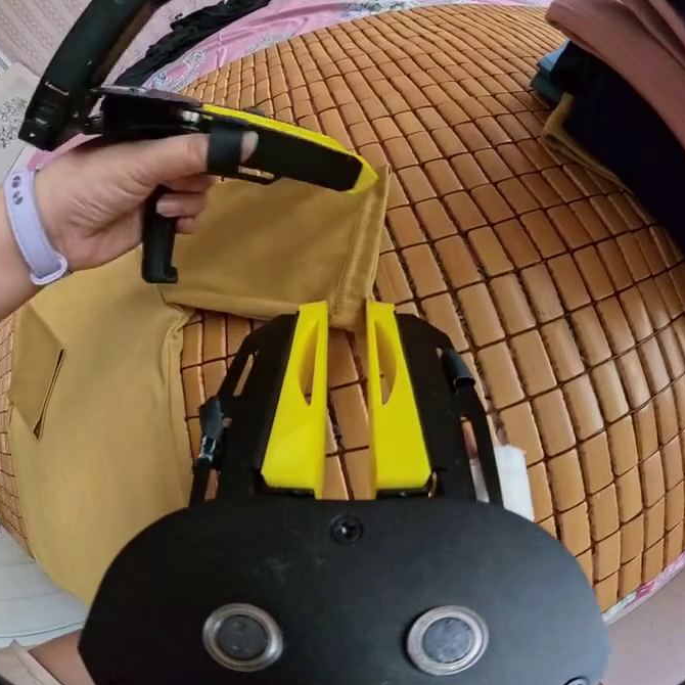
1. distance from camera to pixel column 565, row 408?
161 mm
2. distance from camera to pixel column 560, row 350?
169 mm
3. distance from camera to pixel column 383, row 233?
216 mm
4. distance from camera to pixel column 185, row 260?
250 mm
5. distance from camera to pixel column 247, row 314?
226 mm
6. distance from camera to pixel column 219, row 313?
243 mm
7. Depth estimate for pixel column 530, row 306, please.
180 mm
